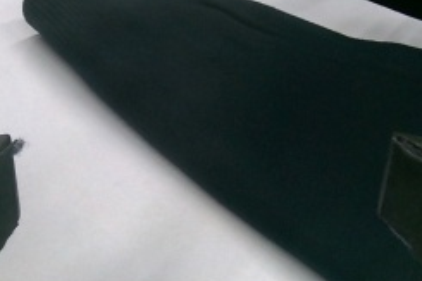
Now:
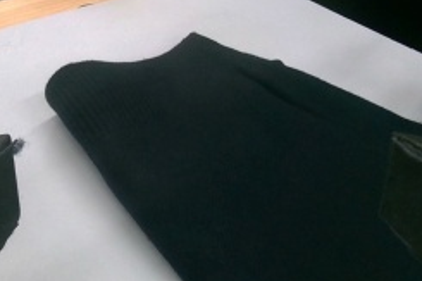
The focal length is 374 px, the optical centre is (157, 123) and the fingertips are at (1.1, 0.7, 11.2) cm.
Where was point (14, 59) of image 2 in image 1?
out of view
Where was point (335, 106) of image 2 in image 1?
[290, 26]
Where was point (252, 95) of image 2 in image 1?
[219, 21]
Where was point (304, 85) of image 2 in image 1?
[262, 13]
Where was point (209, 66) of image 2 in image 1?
out of view
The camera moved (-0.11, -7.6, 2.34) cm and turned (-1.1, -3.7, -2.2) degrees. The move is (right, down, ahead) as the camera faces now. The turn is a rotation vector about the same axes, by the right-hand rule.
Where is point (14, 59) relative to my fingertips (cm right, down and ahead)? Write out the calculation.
Same point in image 1: out of view, so can't triangulate
Depth ≈ 33.4 cm
Right of the camera = (x - centre x) * depth / focal length = (14 - 157) * 33.4 / 374 = -12.8 cm
Down from the camera = (y - centre y) * depth / focal length = (59 - 123) * 33.4 / 374 = -5.7 cm
From the fingertips = (right, down, depth) - fingertips = (-12.8, -5.7, 33.4) - (1.1, 0.7, 11.2) = (-13.9, -6.4, 22.2) cm
If I closed now, would that point be between the fingertips? no
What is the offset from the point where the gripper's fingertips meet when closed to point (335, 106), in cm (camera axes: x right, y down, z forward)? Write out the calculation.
Same point in image 1: (290, 26)
Lens distortion: small
Without the rotation = (290, 26) rotated by (1.1, 3.7, 2.2) degrees = (323, 21)
Shift in y = 21 - 106 = -85 px
Pixels from centre = 21 - 123 = -102 px
Depth = (focal length * move down - pixels from centre * move ahead) / shift = (374 * (-7.6) - (-102) * 2.34) / (-85) = (-2842.4 - (-238.68)) / (-85) = -2603.72 / (-85) = 30.6 cm
Right of the camera = (x - centre x) * depth / focal length = (335 - 157) * 30.6 / 374 = 14.6 cm
Down from the camera = (y - centre y) * depth / focal length = (106 - 123) * 30.6 / 374 = -1.4 cm
From the fingertips = (right, down, depth) - fingertips = (14.6, -1.4, 30.6) - (1.1, 0.7, 11.2) = (13.5, -2.1, 19.4) cm
If I closed now, would that point be between the fingertips? no
